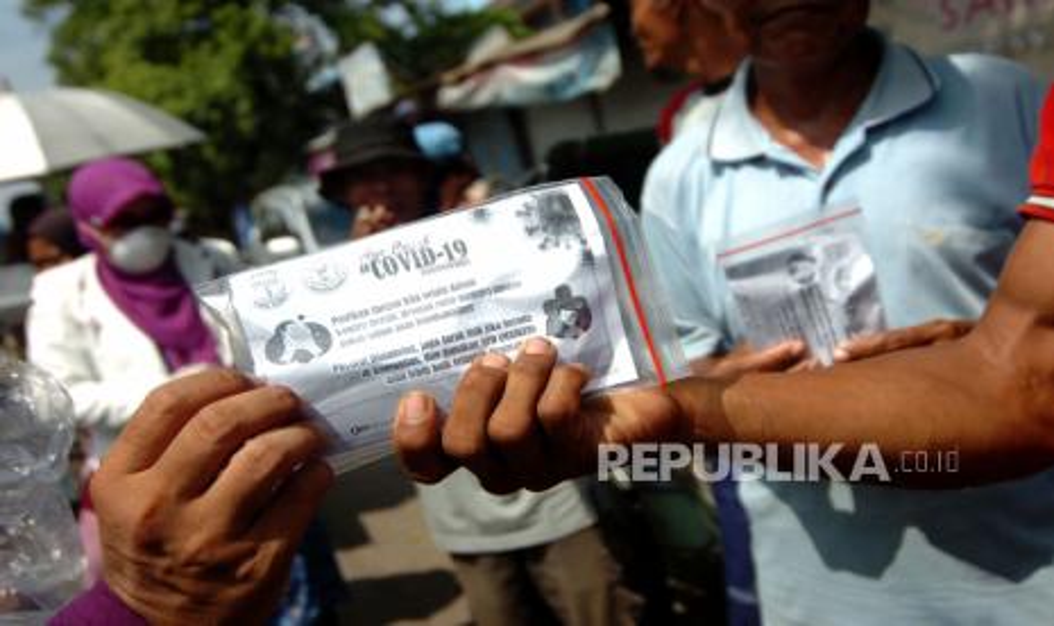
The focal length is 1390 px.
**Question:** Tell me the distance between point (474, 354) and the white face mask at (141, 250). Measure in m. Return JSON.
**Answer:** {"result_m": 1.38}

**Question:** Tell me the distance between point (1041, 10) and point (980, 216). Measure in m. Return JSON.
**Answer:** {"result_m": 1.39}

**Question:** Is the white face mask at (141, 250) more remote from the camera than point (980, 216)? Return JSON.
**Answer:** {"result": true}

